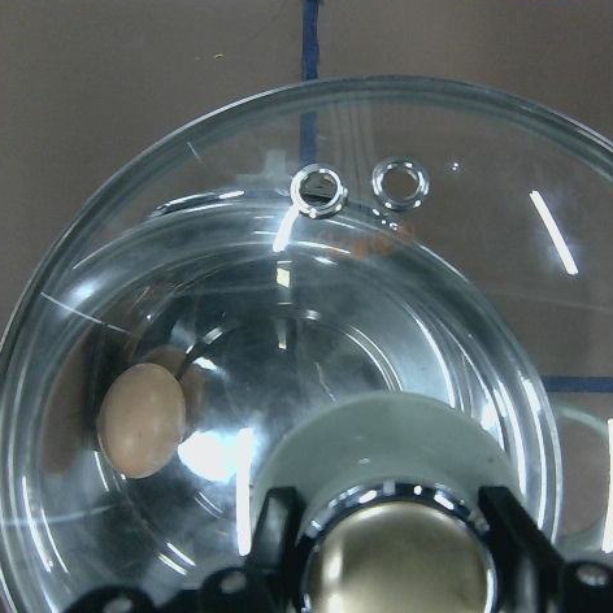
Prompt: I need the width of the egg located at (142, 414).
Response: 0.036 m

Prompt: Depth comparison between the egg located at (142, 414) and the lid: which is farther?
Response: The lid

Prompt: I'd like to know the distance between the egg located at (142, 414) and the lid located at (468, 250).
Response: 0.206 m

